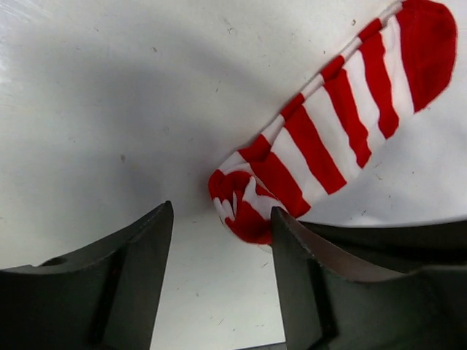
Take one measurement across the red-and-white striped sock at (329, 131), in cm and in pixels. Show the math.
Physical size ≈ 18.1 cm
Opposite edges: (229, 227), (451, 15)
Apparent size = √((451 − 229)² + (227 − 15)²) = 307 px
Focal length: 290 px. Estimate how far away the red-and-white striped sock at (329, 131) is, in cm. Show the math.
Distance = focal length × physical size ÷ apparent size = 290 × 18.1 ÷ 307 = 17.1 cm
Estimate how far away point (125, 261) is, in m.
0.085
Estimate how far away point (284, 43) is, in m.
0.144
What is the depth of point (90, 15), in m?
0.103
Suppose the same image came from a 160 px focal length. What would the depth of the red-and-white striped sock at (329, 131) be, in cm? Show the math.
Distance = focal length × physical size ÷ apparent size = 160 × 18.1 ÷ 307 = 9.4 cm
